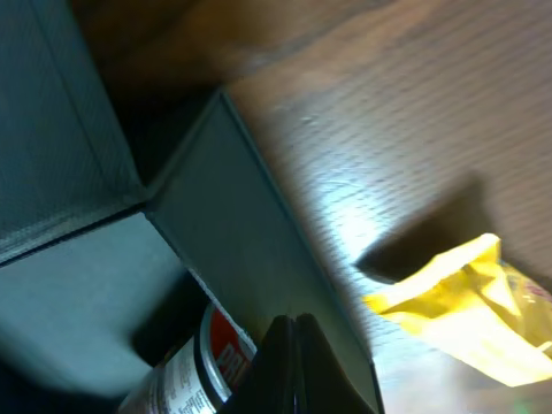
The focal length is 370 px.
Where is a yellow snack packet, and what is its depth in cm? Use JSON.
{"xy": [468, 304], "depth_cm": 15.8}
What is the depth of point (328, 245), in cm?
17.7
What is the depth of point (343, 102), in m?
0.141
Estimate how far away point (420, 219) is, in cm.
16.9
